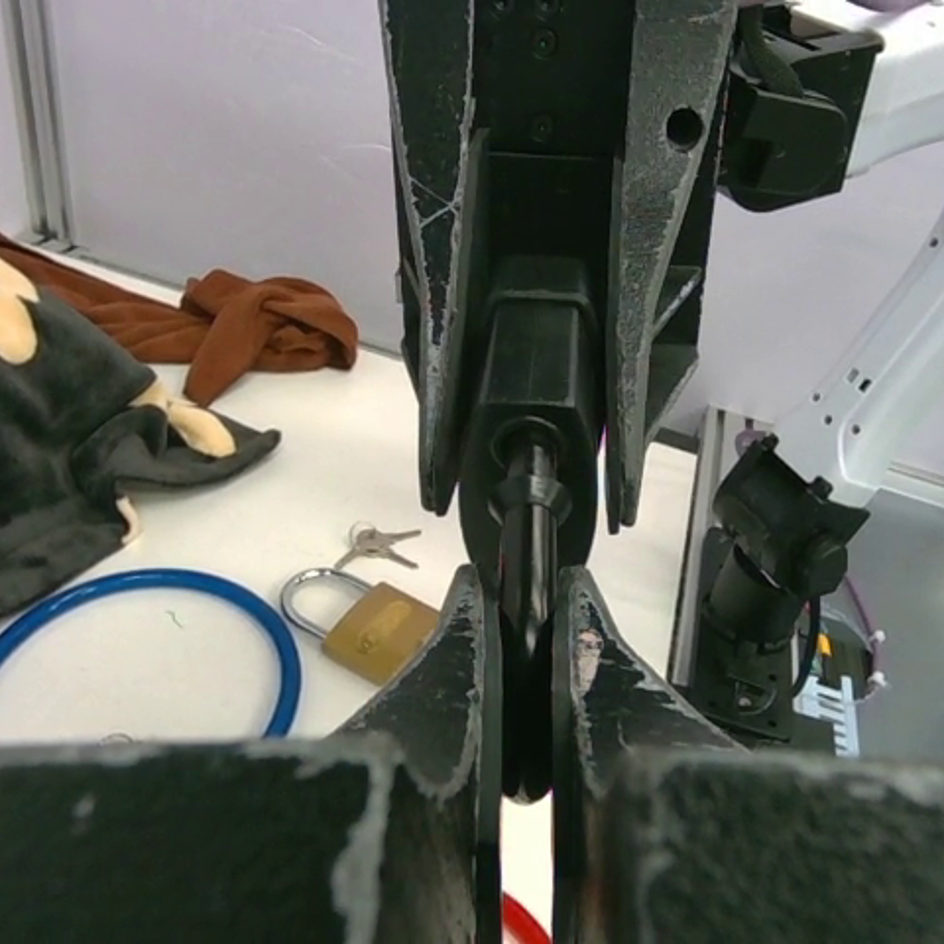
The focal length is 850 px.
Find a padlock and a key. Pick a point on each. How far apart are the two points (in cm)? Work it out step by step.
Padlock: pixel (376, 638), depth ~ 52.7 cm
Key: pixel (372, 541), depth ~ 60.7 cm
Gap in the image plane ~ 5.7 cm
Depth gap = 60.7 - 52.7 = 8.0 cm
Total distance = sqrt(gap in the image plane**2 + depth gap**2) = sqrt(5.7**2 + 8.0**2) = 9.8 cm
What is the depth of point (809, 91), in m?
0.29
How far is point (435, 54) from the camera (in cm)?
17.3
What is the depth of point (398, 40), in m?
0.17
